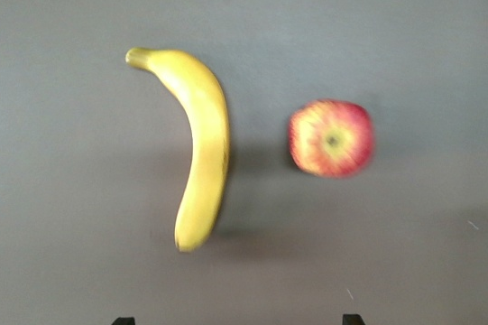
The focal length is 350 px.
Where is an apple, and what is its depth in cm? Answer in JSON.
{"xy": [331, 140], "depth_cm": 28.0}
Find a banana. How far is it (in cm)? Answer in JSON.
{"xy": [183, 74], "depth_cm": 30.2}
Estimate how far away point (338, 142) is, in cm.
28.1
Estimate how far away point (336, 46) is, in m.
0.319
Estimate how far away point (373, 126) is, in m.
0.336
